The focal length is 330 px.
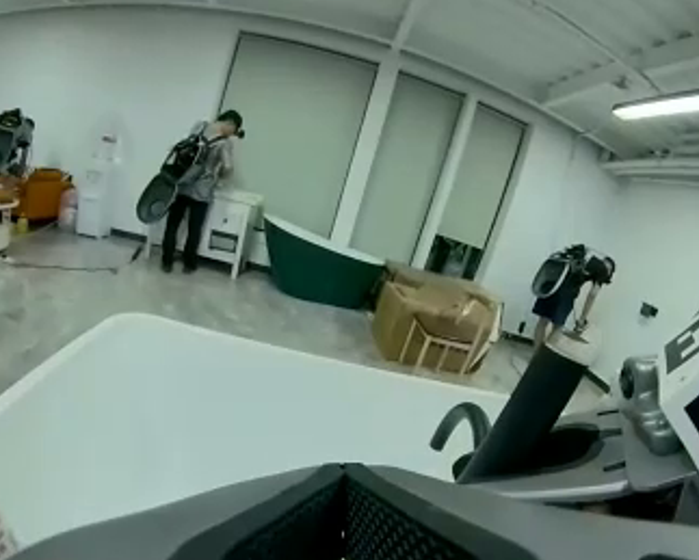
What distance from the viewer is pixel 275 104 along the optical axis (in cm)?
318.0

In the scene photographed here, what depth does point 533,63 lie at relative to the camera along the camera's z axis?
2.664 metres

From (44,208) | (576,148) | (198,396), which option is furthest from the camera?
(576,148)

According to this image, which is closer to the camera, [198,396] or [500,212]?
[198,396]

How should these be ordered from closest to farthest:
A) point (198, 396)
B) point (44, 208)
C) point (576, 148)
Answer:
1. point (198, 396)
2. point (44, 208)
3. point (576, 148)

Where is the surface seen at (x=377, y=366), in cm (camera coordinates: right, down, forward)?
(20.1, 61.2, 225.7)

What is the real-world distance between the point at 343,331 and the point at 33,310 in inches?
86.44

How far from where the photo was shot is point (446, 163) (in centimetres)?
341.1

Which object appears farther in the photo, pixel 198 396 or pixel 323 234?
pixel 323 234

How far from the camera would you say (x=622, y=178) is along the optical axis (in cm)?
349.3

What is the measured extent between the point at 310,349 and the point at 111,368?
1584 mm

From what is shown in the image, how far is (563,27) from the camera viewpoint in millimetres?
1958

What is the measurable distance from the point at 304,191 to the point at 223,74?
1.510m

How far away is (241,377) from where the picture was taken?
2.741 ft

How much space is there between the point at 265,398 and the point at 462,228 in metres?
3.354

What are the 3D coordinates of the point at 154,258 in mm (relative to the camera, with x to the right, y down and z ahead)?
(-1902, -231, 2913)

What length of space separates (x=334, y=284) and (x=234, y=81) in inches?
94.42

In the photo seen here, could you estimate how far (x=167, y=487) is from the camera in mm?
759

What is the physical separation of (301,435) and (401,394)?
310 millimetres

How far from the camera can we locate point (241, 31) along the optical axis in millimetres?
2902

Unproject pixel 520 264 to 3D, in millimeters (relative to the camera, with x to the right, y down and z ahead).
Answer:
(2061, -199, 3716)

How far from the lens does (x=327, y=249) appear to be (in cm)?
289.6

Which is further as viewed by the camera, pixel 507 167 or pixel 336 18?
pixel 507 167
